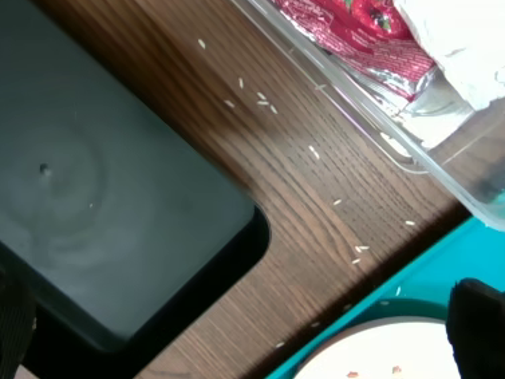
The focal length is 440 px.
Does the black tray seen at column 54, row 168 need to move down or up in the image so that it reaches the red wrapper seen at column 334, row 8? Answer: up
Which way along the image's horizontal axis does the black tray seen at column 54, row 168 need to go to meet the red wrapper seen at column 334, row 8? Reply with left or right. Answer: right
